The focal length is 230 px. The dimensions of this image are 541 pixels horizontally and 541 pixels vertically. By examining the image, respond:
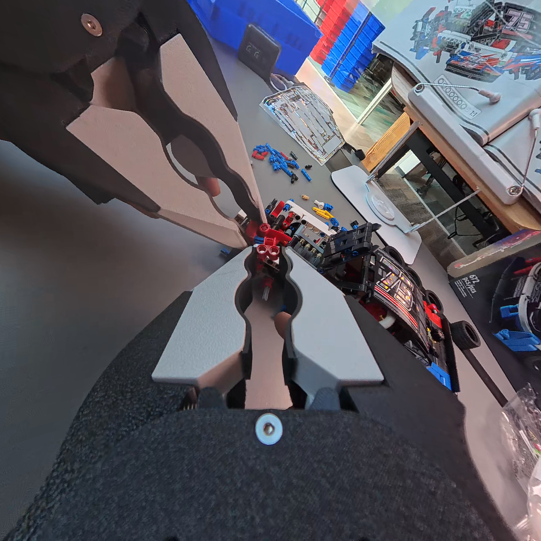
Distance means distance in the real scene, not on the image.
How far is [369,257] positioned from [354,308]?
0.489 feet

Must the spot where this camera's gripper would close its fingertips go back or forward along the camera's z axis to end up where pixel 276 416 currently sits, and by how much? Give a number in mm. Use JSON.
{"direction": "back", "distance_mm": 101}

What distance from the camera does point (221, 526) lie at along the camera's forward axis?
0.038 metres

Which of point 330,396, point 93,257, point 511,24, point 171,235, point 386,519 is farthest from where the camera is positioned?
point 511,24

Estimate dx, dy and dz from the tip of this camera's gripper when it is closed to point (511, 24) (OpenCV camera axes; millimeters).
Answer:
(305, -297, 135)

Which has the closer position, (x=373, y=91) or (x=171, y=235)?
(x=171, y=235)

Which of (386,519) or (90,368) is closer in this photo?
(386,519)

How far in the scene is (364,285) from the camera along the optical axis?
192 mm

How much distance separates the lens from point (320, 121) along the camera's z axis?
0.493m

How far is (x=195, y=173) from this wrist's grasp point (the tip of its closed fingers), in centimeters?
7.9

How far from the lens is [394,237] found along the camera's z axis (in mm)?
435

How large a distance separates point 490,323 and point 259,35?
27.51 inches

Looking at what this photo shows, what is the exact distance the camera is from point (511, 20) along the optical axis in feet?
0.942

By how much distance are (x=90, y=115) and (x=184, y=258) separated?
120 millimetres

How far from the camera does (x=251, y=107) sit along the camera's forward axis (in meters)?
0.403

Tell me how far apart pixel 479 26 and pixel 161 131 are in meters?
0.449

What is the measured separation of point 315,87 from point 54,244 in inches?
169.10

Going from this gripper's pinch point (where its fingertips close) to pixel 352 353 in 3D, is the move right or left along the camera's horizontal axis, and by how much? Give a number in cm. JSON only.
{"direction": "right", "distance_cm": 2.6}

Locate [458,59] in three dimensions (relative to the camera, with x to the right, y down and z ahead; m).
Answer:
(0.256, -0.289, 0.310)

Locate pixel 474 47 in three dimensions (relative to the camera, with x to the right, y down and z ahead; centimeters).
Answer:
(27.3, -29.8, 30.3)

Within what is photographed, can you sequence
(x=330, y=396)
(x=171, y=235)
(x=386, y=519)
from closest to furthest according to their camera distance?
1. (x=386, y=519)
2. (x=330, y=396)
3. (x=171, y=235)

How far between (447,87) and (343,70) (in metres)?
5.032

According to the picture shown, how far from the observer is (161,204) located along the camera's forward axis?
107 millimetres

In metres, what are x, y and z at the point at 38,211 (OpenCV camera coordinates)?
(-0.160, -0.041, 0.157)

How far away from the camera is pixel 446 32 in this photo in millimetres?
313

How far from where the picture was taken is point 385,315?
8.19 inches
